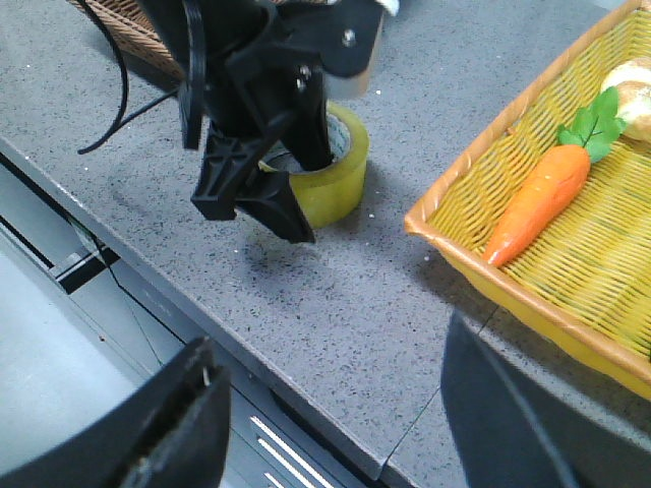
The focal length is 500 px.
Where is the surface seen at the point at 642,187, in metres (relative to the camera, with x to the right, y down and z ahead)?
(0.270, -0.038, 0.426)

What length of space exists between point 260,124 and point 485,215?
0.187m

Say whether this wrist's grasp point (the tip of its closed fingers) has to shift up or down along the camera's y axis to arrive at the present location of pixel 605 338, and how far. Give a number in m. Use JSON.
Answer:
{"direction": "down", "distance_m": 0.025}

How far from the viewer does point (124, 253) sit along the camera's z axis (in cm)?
39.9

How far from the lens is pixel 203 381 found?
0.320ft

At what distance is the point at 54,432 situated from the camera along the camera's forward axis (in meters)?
1.084

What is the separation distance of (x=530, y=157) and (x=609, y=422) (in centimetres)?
20.7

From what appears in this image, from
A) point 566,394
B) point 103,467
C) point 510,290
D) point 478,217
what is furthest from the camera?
point 478,217

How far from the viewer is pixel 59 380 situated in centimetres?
115.6

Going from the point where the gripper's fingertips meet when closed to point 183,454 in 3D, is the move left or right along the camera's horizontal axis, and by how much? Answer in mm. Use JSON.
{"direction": "left", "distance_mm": 27}

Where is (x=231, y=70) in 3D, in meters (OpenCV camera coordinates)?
(-0.047, -0.084, 0.262)

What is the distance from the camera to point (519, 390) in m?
0.084

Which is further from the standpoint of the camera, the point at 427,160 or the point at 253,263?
the point at 427,160

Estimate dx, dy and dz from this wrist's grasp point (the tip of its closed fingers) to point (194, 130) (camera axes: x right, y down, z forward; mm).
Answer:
(-70, -85, 147)

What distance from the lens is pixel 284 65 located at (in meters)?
0.274

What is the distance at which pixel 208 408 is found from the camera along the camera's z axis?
0.329 ft

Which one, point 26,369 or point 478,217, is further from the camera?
point 26,369

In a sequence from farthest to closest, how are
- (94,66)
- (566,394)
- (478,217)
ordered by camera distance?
1. (94,66)
2. (478,217)
3. (566,394)

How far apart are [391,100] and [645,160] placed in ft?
0.770

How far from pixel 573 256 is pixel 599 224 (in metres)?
0.045

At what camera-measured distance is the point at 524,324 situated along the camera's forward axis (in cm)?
35.0

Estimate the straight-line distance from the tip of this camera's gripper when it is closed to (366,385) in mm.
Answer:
216

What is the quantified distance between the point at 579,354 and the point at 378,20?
22.5 cm

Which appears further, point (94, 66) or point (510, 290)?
point (94, 66)

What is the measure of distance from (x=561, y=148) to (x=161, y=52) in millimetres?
345

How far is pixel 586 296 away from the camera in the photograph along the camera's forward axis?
0.357 metres

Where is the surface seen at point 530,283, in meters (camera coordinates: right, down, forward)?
(0.150, 0.037, 0.363)
